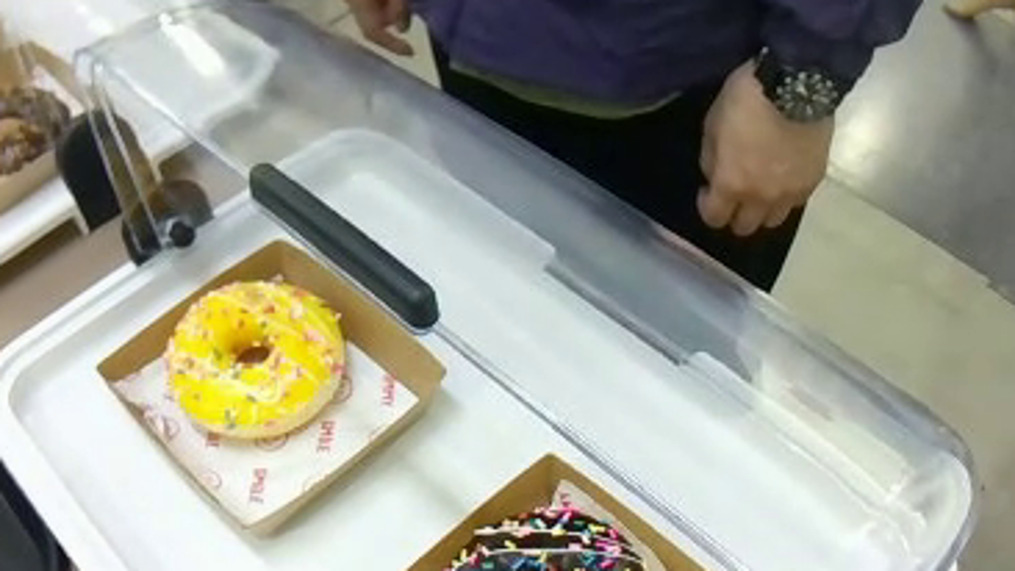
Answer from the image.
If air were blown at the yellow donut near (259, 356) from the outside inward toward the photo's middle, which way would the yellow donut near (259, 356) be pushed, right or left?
right
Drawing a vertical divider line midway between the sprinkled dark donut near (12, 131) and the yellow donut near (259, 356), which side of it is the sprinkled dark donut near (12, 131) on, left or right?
left
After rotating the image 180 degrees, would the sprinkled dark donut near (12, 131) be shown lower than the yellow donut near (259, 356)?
yes
